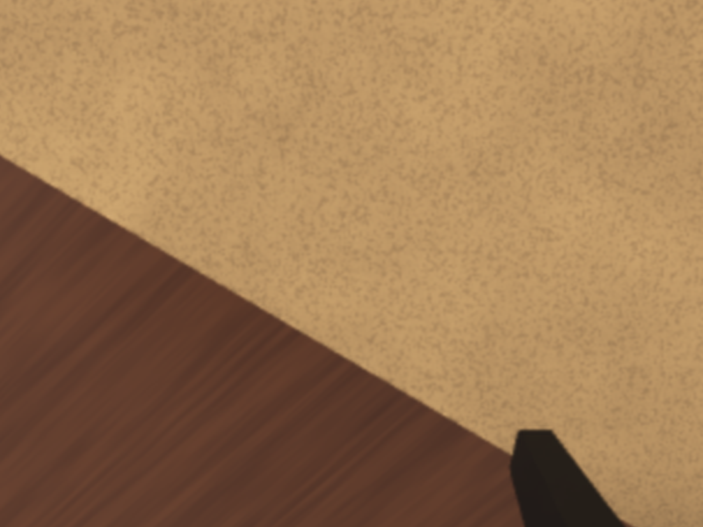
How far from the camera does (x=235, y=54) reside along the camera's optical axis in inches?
4.89

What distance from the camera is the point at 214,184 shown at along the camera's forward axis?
0.13 metres

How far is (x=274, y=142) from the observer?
0.424ft

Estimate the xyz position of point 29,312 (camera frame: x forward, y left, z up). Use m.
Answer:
(0.202, 0.097, -0.015)

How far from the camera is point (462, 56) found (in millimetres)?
128

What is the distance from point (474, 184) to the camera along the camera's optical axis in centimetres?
13.5

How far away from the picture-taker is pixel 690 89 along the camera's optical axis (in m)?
0.13

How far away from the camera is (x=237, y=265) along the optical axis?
0.14 m

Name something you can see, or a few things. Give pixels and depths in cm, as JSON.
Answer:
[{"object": "box", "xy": [430, 107], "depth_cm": 13.0}]

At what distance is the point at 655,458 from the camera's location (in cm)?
15.5
